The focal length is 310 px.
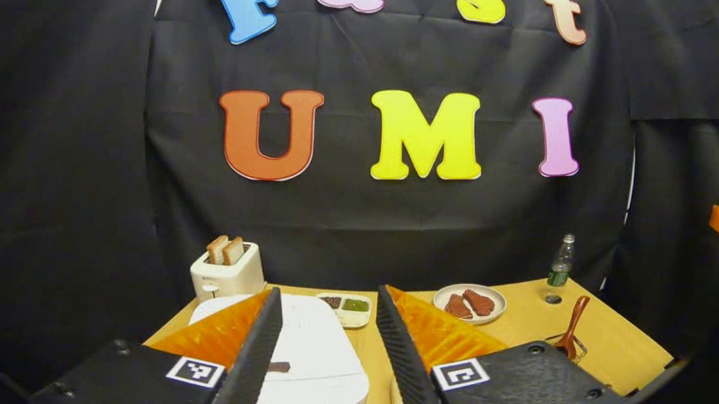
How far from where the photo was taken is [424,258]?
0.91m

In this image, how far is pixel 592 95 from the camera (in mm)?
778

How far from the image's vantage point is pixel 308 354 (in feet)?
1.05

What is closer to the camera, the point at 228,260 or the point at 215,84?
the point at 228,260

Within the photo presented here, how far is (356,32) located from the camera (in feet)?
2.54

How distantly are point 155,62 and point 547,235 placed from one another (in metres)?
1.46

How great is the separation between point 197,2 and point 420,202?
3.427 ft

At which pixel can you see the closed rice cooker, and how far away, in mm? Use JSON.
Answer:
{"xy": [316, 372], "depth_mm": 288}

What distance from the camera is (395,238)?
0.90 metres

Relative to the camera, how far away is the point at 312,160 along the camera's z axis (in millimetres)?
856

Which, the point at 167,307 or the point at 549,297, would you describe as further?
the point at 167,307

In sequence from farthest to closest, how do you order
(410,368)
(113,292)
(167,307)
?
(167,307)
(113,292)
(410,368)

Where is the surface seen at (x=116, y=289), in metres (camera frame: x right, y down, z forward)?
(-0.709, 0.336, 0.649)

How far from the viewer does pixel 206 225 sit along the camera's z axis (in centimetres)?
85.3

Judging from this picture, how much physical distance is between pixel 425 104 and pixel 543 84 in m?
0.43

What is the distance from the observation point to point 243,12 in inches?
28.15

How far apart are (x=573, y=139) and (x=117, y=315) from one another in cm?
160.3

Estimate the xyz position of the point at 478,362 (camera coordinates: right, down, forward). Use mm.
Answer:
(36, 56, 73)
